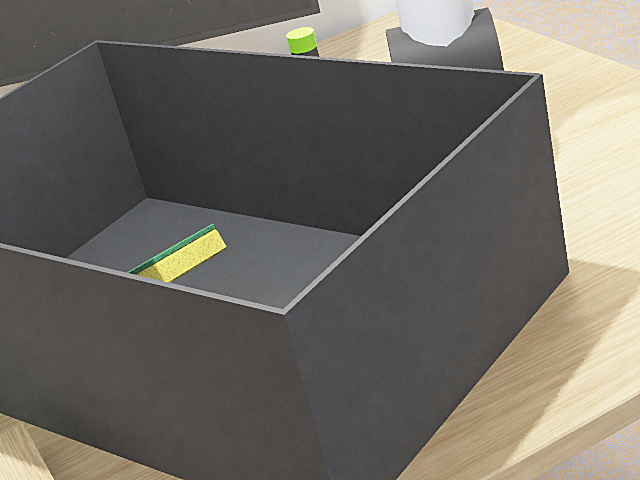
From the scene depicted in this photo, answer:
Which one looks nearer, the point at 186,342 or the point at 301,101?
the point at 186,342

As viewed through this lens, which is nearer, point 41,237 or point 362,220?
point 362,220

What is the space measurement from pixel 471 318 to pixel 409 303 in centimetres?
10.7

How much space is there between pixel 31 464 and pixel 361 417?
12.48 inches

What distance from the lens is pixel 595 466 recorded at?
207.0 centimetres

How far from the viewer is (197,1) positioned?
5.227 ft

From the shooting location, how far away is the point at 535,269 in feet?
3.866

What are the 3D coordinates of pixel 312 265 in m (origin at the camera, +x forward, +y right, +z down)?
(1.353, -0.008, 0.028)

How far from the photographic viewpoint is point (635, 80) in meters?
1.581

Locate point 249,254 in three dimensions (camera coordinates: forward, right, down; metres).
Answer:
(1.404, -0.080, 0.017)

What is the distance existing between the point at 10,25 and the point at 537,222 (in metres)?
0.785

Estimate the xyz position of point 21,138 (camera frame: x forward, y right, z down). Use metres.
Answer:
(1.413, -0.342, -0.116)

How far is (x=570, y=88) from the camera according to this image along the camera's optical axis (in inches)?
63.06

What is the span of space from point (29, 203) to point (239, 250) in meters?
0.253

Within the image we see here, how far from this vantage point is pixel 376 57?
6.018ft

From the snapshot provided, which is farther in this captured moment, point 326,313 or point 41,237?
point 41,237

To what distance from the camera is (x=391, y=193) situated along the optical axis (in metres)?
1.321

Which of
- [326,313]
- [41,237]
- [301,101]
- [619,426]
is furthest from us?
[41,237]

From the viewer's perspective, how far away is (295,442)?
0.955 meters

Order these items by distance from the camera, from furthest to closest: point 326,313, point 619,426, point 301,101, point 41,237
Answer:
point 41,237, point 301,101, point 619,426, point 326,313

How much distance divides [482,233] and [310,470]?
10.60 inches

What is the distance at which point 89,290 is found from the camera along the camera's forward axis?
1.016m

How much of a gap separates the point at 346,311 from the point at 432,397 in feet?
0.542
